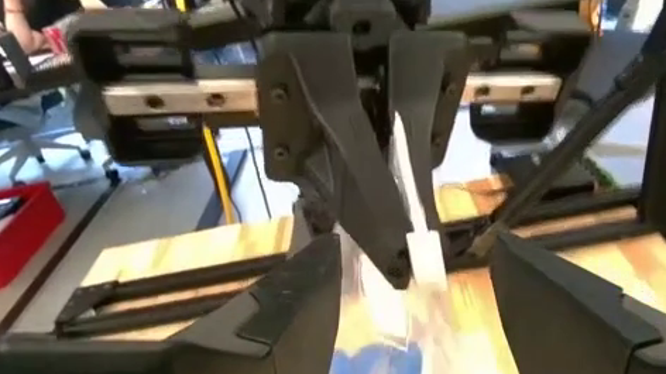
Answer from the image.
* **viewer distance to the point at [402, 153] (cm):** 14.3
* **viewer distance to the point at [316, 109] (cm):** 15.1
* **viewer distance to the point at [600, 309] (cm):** 6.5
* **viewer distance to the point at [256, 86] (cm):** 16.5
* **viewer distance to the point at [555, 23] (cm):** 17.2
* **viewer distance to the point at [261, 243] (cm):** 65.7
